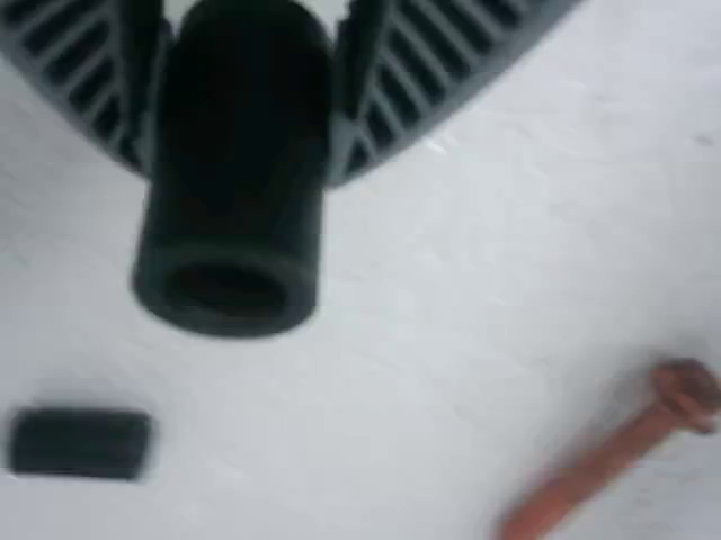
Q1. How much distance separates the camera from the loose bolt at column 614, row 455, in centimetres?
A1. 19.5 cm.

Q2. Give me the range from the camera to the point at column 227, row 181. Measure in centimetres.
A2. 7.6 cm.

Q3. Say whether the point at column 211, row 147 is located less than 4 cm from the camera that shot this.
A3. No.

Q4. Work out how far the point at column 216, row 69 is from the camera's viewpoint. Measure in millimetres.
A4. 85 mm.

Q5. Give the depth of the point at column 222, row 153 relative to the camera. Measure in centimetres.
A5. 7.8 cm.

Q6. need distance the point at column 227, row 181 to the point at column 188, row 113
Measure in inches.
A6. 0.6 in.

